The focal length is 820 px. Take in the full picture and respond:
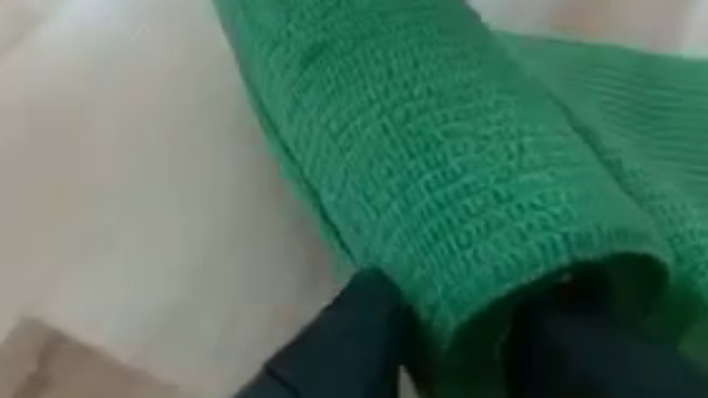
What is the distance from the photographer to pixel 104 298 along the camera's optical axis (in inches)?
5.92

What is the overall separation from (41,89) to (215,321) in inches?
2.80

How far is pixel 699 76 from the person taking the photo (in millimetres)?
182

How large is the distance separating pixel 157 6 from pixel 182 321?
0.086 meters

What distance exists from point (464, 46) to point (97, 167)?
0.090m

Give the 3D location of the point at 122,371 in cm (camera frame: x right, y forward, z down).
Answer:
(-4.0, 14.2, 3.0)

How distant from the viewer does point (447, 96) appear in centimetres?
10.4

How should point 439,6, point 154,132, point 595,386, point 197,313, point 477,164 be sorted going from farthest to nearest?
point 154,132
point 197,313
point 439,6
point 477,164
point 595,386

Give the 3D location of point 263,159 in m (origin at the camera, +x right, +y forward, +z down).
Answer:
(-0.019, 0.171, -0.008)

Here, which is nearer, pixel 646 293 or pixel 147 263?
pixel 646 293

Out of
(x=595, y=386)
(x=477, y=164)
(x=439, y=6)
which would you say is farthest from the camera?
(x=439, y=6)

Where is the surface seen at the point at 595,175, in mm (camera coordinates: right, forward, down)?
(30, 100, -3)

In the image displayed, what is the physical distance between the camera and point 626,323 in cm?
8.5

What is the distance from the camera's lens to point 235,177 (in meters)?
0.168

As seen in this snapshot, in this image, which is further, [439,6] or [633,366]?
[439,6]

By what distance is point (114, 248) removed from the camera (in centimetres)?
15.7

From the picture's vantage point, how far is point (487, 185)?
9.5cm

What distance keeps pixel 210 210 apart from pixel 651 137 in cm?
9.2

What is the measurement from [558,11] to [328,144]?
0.374ft

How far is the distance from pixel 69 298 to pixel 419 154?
0.081 metres

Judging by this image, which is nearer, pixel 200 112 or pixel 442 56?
pixel 442 56

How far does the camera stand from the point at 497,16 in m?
0.200

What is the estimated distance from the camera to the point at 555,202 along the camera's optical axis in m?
0.092
